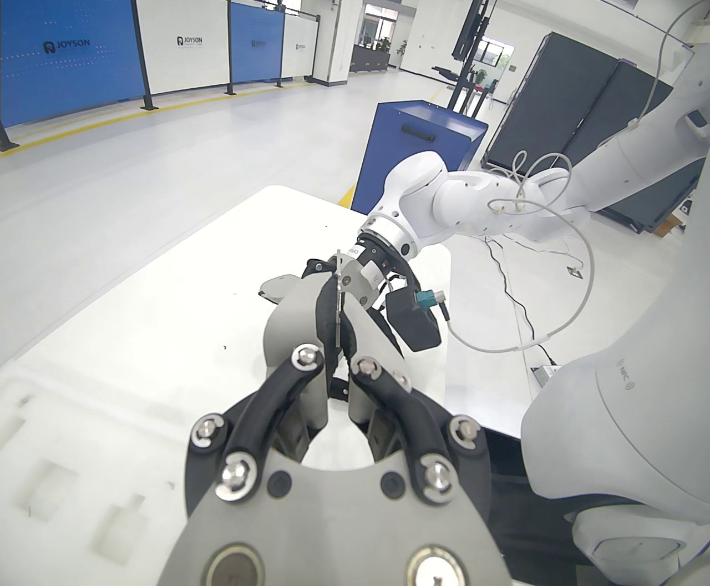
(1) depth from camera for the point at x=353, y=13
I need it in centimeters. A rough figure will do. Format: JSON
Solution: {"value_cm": 442}
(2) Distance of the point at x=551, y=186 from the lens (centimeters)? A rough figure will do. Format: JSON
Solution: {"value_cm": 31}
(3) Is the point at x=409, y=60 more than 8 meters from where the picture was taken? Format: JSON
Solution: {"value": false}
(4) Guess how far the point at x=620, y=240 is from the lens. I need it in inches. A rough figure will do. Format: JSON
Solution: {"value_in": 120}
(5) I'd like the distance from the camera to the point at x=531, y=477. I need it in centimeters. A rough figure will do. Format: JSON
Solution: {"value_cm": 38}
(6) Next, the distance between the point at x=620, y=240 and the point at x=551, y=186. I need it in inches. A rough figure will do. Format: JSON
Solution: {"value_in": 168}
